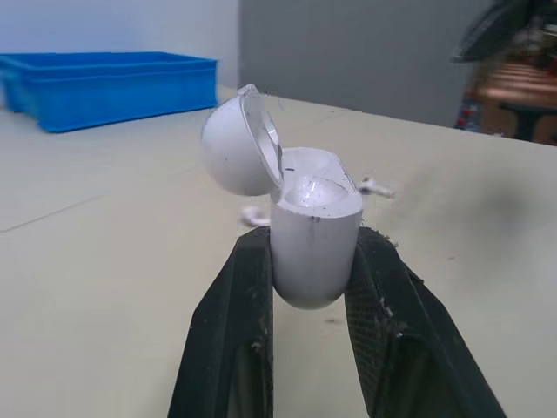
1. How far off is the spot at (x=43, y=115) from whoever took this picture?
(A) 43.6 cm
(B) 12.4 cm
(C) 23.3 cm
A
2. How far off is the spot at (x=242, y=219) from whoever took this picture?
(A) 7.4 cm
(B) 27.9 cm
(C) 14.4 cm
B
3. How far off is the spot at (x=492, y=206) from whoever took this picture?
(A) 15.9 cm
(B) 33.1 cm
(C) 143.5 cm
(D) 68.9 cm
B
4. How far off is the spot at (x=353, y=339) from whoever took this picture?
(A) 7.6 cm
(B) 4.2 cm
A
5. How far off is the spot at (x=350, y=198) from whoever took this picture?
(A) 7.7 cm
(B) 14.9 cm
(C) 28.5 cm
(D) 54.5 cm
A
